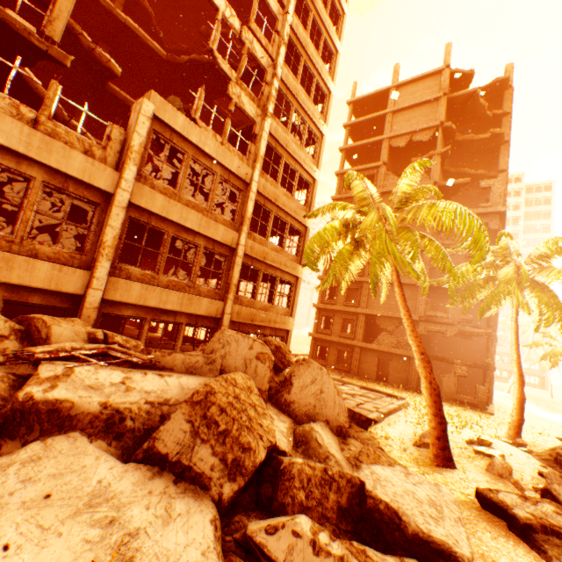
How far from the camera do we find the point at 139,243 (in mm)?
16234

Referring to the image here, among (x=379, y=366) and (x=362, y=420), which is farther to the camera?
(x=379, y=366)

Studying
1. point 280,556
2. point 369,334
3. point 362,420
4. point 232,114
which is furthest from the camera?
point 369,334

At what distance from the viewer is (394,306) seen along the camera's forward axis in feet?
83.8

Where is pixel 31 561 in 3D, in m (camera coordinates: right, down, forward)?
(-2.14, 2.40, 2.41)

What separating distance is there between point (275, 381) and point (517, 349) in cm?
1391

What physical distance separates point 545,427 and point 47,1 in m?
33.7

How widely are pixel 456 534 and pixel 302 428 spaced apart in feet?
9.81

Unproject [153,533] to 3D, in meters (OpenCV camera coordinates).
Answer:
(-1.29, 2.54, 2.83)

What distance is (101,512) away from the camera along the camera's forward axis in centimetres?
292

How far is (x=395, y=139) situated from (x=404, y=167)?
5.52m

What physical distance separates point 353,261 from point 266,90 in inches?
351

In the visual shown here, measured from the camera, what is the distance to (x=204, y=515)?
3105mm

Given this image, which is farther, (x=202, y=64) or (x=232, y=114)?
(x=232, y=114)

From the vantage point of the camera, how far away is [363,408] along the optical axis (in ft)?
41.0

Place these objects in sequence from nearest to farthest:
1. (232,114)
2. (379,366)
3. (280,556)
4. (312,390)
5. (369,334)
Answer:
(280,556) → (312,390) → (232,114) → (369,334) → (379,366)

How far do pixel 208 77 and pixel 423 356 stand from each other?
16.6m

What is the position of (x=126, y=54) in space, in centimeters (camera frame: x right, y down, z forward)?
(-795, -1167, 1450)

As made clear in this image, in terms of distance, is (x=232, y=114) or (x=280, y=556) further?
(x=232, y=114)

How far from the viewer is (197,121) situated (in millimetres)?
10367

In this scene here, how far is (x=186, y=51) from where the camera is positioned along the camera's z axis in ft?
56.1

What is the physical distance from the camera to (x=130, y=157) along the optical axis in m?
8.40

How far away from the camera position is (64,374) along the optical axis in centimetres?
429
